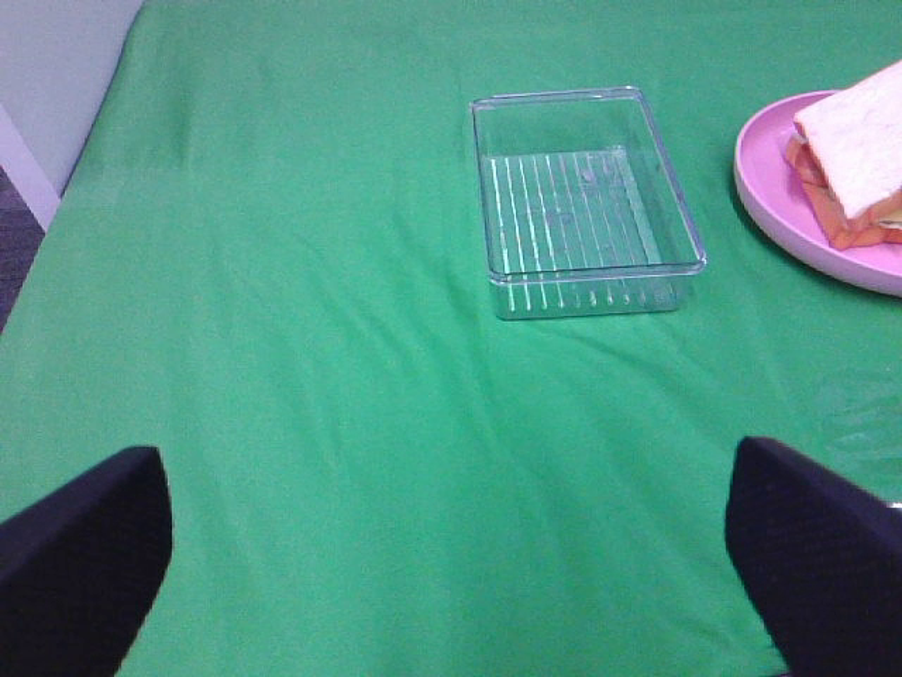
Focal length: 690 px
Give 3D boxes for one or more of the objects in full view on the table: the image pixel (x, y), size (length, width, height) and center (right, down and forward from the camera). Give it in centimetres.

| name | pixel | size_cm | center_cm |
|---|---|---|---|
| clear glass | [585, 212] | [18.8, 13.4, 4.1] | [9.1, -10.2, 49.9] |

